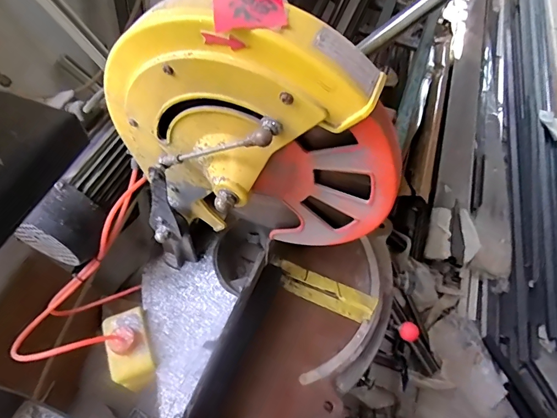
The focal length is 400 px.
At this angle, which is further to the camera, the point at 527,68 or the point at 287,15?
the point at 527,68

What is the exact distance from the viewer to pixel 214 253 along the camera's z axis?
25.84 inches

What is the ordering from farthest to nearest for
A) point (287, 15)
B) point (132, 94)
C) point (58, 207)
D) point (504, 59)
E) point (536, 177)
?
point (504, 59) → point (536, 177) → point (58, 207) → point (132, 94) → point (287, 15)

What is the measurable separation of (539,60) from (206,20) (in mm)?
2735

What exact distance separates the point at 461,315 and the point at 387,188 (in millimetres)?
1195

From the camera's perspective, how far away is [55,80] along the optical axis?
862 millimetres

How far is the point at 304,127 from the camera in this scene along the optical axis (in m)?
0.34

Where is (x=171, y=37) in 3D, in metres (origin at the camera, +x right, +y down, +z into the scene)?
(-0.087, -0.139, 0.323)

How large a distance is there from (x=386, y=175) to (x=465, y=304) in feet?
4.04

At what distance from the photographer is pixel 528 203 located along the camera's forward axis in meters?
1.68

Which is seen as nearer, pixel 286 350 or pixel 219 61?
pixel 219 61

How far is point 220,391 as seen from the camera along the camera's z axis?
59.1 centimetres

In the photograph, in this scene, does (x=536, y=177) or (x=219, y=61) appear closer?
(x=219, y=61)

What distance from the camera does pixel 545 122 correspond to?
6.246ft

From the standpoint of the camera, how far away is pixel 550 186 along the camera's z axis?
1.73 metres

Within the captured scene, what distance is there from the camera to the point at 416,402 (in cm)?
123.7

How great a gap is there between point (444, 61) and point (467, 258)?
1.17m

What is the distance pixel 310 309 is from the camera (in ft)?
2.17

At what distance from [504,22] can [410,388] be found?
2137mm

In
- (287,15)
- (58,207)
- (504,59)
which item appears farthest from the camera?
(504,59)

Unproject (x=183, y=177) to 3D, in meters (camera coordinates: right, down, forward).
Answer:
(-0.116, -0.039, 0.487)

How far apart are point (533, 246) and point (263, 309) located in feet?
4.37

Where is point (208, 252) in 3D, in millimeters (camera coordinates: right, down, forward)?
(-117, 72, 667)
